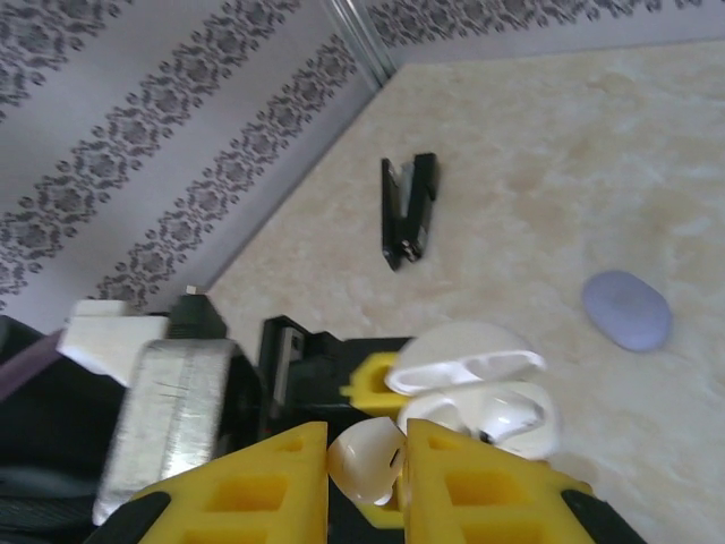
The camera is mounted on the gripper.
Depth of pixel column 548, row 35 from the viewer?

0.530 m.

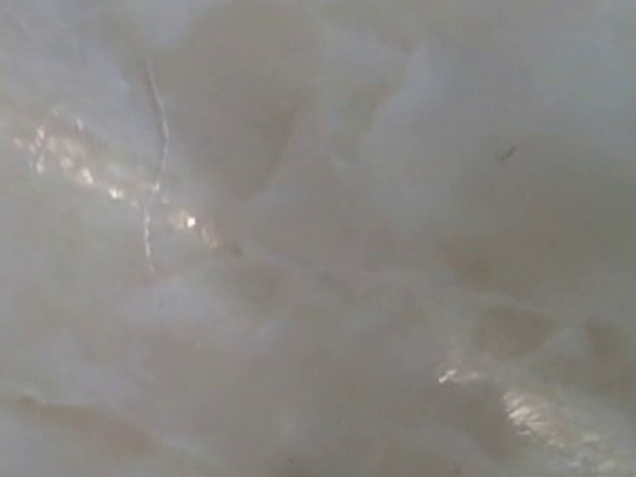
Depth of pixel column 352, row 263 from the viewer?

0.115 m.

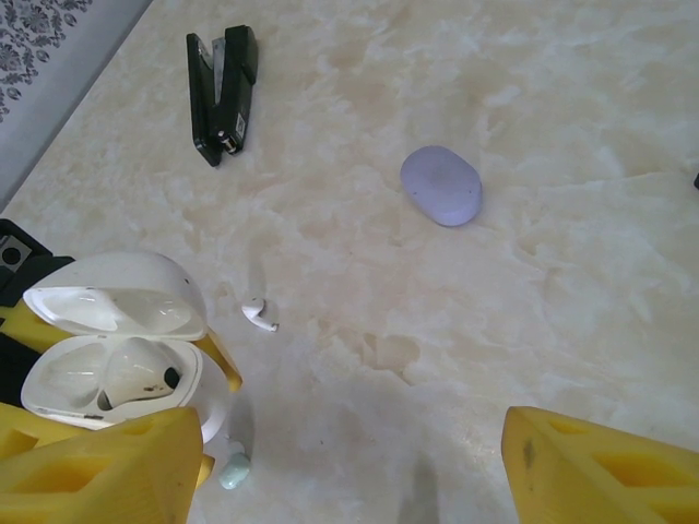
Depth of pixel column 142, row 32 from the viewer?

0.549 m.

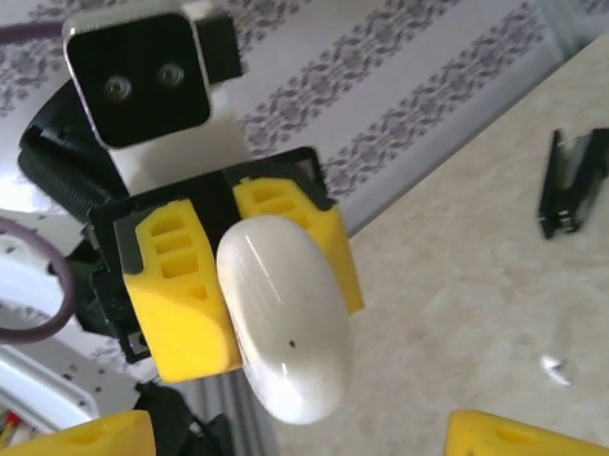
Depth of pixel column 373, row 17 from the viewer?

0.745 m.

